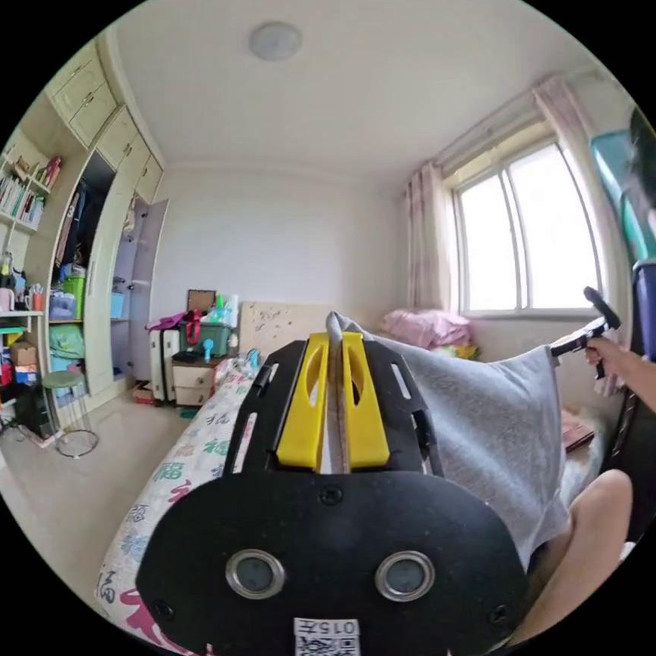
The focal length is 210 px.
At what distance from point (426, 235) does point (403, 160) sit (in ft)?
3.774

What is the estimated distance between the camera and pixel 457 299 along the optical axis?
213.0 cm

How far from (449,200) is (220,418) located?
10.193ft

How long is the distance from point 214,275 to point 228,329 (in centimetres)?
76.1

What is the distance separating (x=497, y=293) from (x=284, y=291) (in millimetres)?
2433

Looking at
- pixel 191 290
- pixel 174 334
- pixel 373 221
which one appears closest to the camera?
pixel 174 334

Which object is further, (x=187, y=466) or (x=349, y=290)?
(x=349, y=290)

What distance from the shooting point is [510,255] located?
1532 mm

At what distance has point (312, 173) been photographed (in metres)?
2.616

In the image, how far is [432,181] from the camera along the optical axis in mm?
2044

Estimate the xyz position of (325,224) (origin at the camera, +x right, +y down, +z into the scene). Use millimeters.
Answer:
(-39, -1403, 2688)

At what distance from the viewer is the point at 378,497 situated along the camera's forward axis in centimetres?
4.4

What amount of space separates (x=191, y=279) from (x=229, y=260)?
54.6 cm

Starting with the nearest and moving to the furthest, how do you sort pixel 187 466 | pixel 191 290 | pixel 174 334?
pixel 187 466
pixel 174 334
pixel 191 290

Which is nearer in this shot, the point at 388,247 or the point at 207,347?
the point at 207,347

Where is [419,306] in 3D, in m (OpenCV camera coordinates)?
(1.125, -0.262, 2.462)

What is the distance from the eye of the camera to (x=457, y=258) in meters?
2.128

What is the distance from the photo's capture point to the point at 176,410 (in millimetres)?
1748

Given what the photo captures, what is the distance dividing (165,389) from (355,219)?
10.485 ft

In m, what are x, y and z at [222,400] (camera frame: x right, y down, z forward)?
(-0.625, 0.424, 1.122)

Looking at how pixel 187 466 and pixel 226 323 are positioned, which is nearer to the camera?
pixel 187 466

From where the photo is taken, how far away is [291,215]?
101.74 inches

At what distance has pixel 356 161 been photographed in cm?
235.9
